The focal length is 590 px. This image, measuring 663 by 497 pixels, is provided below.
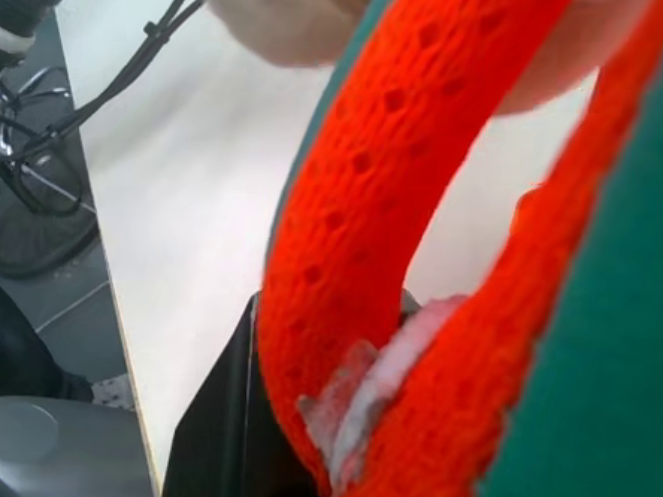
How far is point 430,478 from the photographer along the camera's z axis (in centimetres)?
5.2

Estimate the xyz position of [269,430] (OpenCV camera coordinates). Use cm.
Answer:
(-0.7, 1.9, 6.1)

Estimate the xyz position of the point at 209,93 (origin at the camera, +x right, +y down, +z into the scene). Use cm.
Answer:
(-8.3, -10.5, 39.4)

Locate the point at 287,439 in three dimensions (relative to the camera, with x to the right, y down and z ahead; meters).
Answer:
(-0.005, 0.020, 0.061)

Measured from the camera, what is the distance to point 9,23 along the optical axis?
0.288 metres

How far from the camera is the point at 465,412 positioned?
51 millimetres

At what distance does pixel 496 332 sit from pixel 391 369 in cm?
1.1

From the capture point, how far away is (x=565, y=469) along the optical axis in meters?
0.047

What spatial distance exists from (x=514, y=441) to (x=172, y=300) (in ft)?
0.857

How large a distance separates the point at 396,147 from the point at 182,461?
0.040m

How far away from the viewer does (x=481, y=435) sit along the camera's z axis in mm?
50

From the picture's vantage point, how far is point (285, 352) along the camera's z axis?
60 mm

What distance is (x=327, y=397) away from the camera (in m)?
0.060

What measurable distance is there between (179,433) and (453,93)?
0.154 ft

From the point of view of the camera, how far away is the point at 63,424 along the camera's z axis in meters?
0.419

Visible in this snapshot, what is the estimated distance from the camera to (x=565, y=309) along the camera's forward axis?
1.85 inches

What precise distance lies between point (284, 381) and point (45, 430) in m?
0.414
